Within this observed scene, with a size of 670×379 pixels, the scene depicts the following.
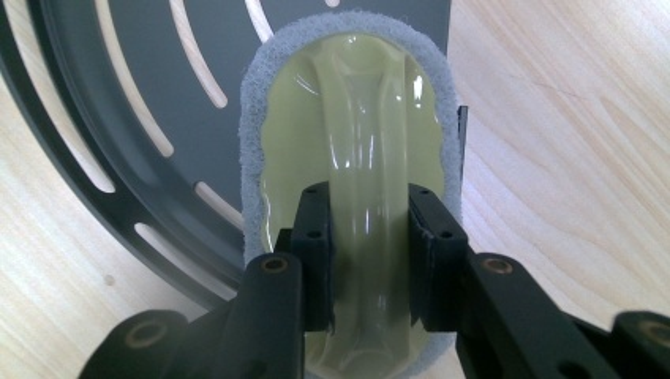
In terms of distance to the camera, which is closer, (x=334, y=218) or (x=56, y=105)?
(x=334, y=218)

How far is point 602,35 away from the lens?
0.180 metres

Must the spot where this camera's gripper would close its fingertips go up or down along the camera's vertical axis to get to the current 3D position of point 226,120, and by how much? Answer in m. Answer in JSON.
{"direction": "up", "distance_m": 0.044}

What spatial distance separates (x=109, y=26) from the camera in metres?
0.184

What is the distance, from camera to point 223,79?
0.610 feet

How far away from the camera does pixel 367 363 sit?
0.091 metres

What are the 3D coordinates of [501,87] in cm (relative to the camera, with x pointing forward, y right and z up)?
(18.4, 9.0, 5.5)

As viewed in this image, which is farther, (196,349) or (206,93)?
(206,93)

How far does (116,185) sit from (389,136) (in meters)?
0.158

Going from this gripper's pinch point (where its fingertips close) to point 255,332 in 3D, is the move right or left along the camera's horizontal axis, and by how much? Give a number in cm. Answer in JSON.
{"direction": "left", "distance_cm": 2.1}

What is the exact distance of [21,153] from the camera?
19.1 centimetres

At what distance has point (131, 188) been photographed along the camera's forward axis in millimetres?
187

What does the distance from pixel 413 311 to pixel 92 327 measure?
20.1 centimetres

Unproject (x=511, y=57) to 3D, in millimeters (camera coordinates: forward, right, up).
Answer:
(183, 95, 70)

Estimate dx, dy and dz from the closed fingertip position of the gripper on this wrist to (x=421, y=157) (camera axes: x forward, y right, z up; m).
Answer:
(0.009, 0.022, 0.018)

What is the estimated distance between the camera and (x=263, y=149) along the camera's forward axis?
0.122m

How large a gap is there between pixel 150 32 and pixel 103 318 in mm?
164

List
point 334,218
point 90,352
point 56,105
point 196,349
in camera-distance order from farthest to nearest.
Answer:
point 90,352, point 56,105, point 334,218, point 196,349

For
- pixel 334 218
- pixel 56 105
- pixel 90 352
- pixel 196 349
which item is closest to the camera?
pixel 196 349

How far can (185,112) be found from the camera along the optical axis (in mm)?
187

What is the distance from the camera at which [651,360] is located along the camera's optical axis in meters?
0.052

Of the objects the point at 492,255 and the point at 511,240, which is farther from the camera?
the point at 511,240

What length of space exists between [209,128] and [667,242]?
261 mm

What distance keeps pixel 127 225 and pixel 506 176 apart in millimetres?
197

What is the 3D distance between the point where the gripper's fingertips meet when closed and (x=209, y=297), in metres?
0.111

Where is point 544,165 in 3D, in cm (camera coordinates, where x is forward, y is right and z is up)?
(18.7, 11.5, 1.3)

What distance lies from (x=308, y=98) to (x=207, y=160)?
0.105 metres
